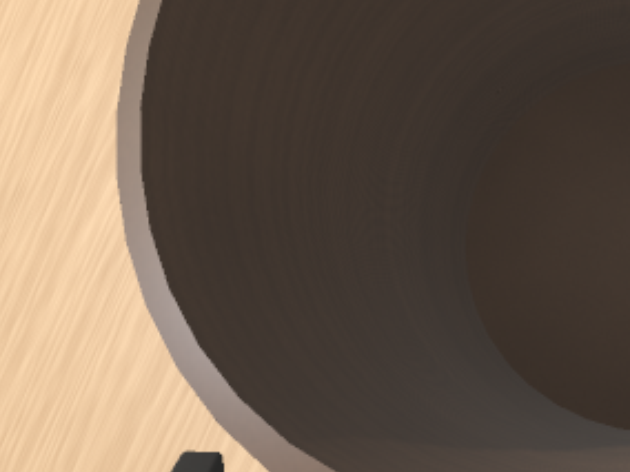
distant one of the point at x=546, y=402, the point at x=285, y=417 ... The point at x=546, y=402.
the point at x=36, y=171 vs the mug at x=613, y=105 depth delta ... 3 in.
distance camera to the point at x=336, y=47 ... 4 in.
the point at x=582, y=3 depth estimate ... 5 in.
